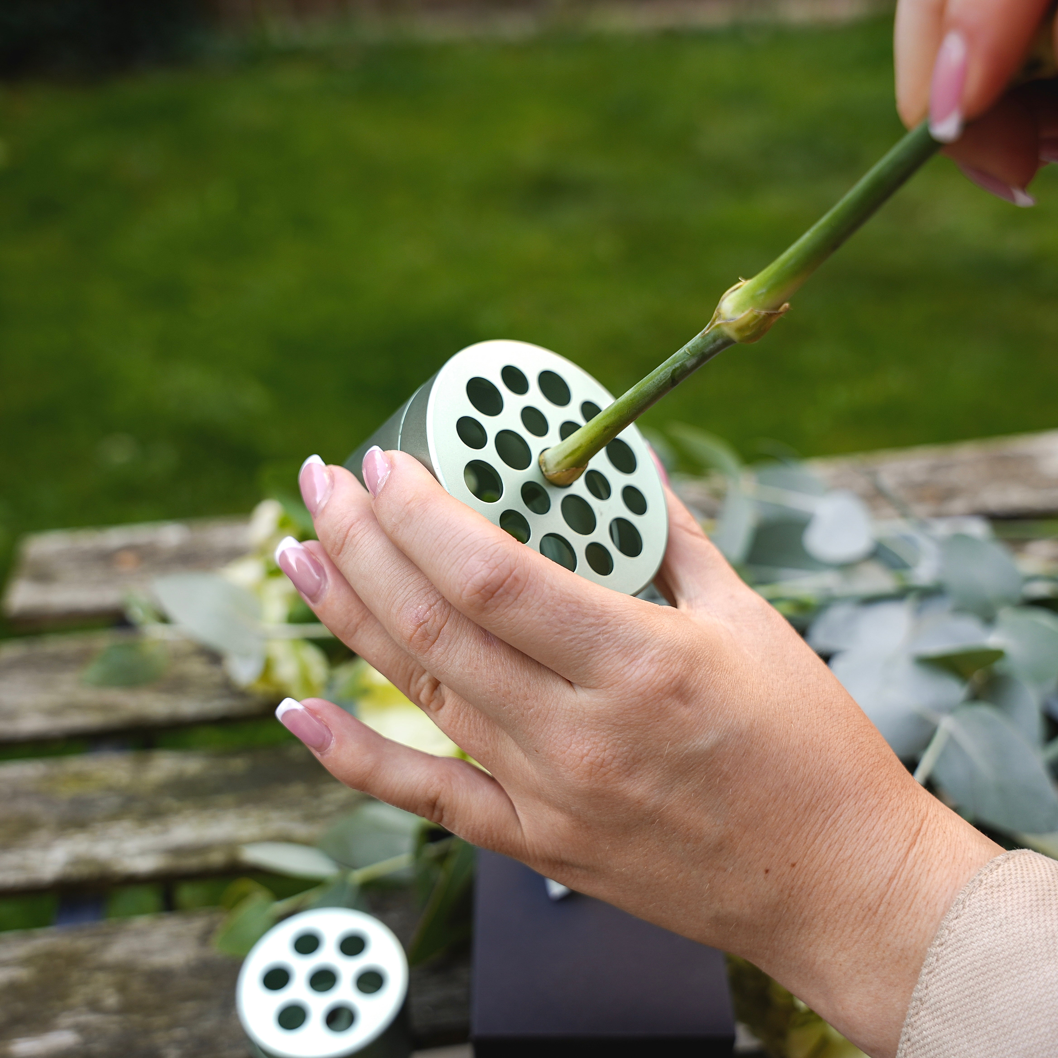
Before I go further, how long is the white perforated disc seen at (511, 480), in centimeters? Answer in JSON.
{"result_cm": 6.3}
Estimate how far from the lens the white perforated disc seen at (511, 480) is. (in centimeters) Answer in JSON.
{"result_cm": 29.6}
